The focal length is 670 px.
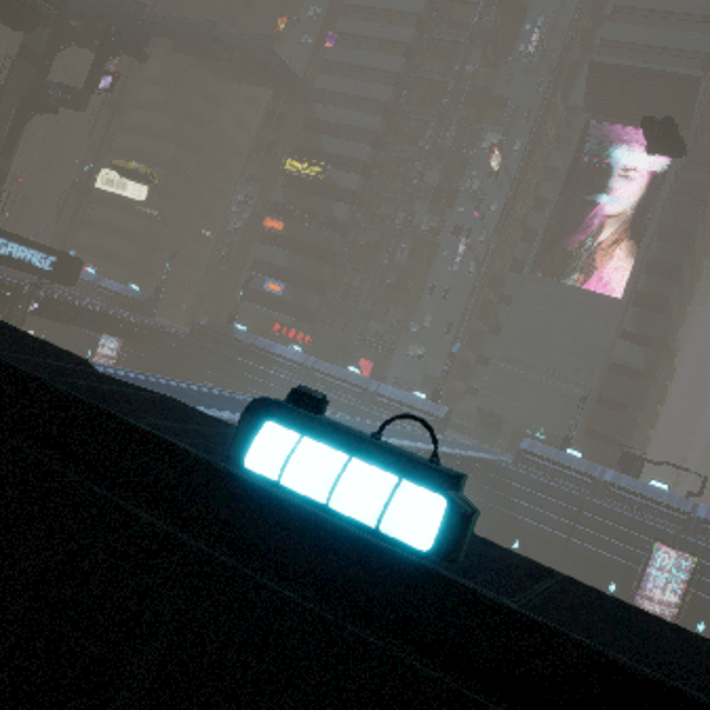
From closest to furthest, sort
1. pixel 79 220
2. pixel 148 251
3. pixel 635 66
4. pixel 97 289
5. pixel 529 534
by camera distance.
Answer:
pixel 529 534 < pixel 635 66 < pixel 97 289 < pixel 79 220 < pixel 148 251

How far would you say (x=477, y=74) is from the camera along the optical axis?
214 feet

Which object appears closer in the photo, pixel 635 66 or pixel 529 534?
pixel 529 534

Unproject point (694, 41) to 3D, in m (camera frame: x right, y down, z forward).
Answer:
(26.87, -24.78, 51.49)

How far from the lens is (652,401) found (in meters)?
57.9

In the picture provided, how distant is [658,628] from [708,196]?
60772 mm

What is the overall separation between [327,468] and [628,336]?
5772 cm

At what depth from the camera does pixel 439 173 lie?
65.2 m

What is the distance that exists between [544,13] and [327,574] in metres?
70.6

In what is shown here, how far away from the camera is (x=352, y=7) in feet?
230

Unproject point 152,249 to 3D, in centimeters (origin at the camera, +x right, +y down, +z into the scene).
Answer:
(-2272, -1190, 8227)

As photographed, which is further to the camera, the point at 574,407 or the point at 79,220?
the point at 79,220

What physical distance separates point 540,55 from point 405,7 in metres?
14.1

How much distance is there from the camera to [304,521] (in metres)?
3.30

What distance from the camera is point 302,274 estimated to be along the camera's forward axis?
6701 cm

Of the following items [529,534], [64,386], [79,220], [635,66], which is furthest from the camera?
[79,220]

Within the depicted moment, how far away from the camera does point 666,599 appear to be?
3817 cm

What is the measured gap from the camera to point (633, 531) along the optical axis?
3970cm

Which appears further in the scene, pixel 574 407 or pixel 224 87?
pixel 224 87

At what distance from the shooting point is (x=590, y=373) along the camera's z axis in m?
53.3

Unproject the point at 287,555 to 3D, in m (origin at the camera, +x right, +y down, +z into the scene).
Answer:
(-0.31, 0.98, 3.31)

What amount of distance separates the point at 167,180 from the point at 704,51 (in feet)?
185

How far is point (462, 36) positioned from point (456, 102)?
5.87m
